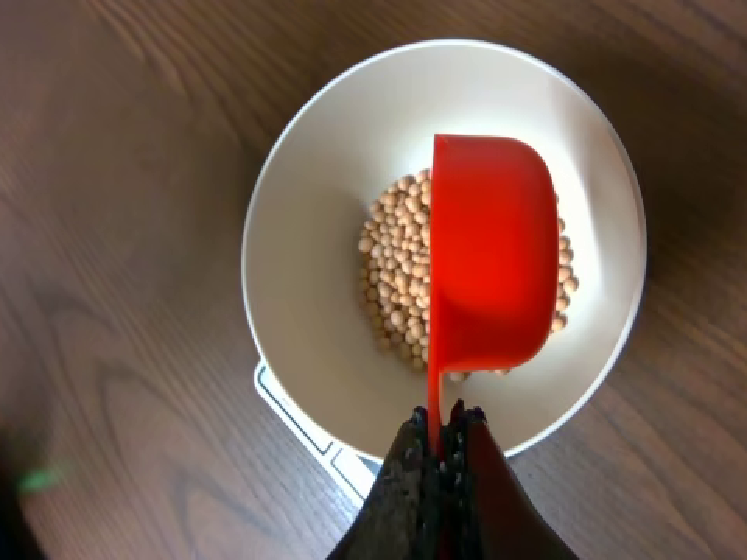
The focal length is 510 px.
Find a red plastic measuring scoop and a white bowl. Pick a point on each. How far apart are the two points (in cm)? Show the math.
Red plastic measuring scoop: at (494, 218), depth ~ 9.5 cm
White bowl: at (439, 86), depth ~ 21.7 cm
Offset in the image plane ~ 7.2 cm
Depth offset = 21.7 - 9.5 = 12.2 cm
Total distance = sqrt(offset in the image plane**2 + depth offset**2) = sqrt(7.2**2 + 12.2**2) = 14.2 cm
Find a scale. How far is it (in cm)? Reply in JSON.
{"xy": [352, 469], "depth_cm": 29.5}
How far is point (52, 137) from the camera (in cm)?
44.4
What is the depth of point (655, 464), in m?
0.251
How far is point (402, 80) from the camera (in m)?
0.215
